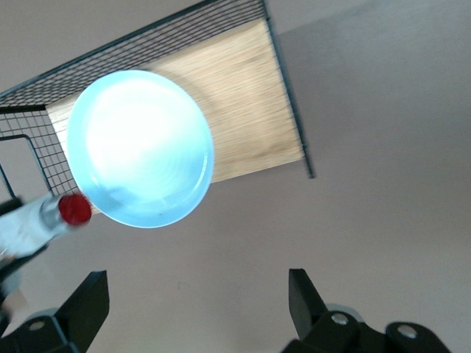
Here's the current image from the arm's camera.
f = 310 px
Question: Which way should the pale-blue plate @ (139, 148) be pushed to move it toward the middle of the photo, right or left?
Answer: Right.

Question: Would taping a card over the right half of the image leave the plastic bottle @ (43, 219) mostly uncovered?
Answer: Yes.

